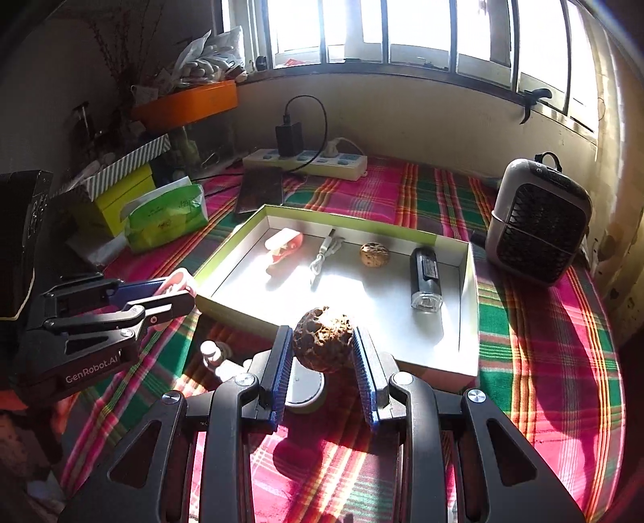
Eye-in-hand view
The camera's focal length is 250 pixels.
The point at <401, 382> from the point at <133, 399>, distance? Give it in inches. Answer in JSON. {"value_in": 9.0}
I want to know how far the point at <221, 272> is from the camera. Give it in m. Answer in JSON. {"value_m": 0.246}
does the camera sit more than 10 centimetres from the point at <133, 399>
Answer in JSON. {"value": true}
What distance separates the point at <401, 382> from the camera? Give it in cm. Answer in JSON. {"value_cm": 7.5}
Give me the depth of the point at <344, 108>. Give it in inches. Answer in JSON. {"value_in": 18.2}
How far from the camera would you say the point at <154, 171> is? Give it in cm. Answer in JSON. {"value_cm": 48.2}
